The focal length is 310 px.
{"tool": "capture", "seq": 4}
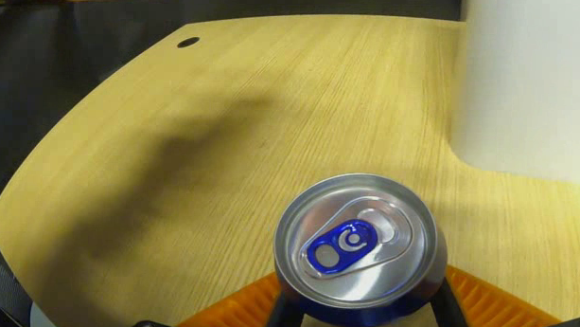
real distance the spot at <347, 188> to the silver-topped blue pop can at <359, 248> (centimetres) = 2.5
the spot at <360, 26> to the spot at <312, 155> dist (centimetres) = 32.5
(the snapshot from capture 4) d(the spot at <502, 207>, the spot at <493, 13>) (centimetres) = 17.0
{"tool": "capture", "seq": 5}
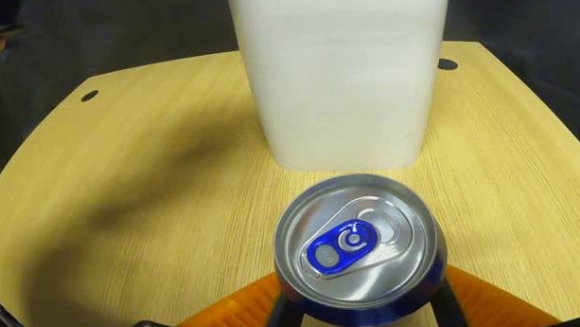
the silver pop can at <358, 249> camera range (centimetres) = 8.3
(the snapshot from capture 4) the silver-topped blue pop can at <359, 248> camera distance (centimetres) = 8.9
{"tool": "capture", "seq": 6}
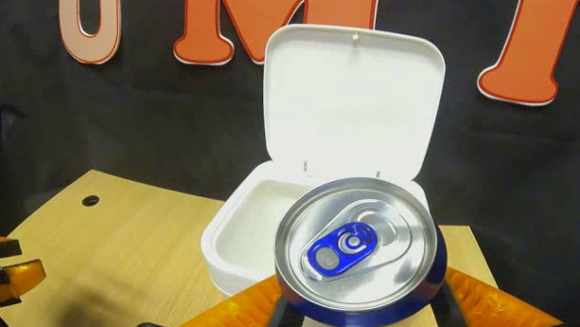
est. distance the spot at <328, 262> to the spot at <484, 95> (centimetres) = 45.0
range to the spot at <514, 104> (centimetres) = 39.0
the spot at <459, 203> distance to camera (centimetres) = 57.1
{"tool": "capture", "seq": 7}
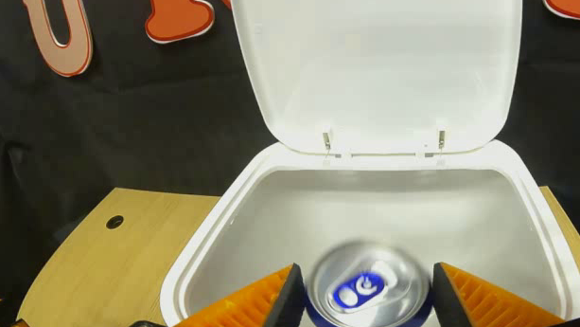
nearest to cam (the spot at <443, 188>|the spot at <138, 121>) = spot at <443, 188>
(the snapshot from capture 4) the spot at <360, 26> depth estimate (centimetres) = 45.9
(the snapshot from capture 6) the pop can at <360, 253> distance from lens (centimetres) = 9.0
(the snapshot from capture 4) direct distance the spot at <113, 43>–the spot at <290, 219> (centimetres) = 76.7
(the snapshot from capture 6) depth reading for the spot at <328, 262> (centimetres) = 9.4
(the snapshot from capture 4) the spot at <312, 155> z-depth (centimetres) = 28.1
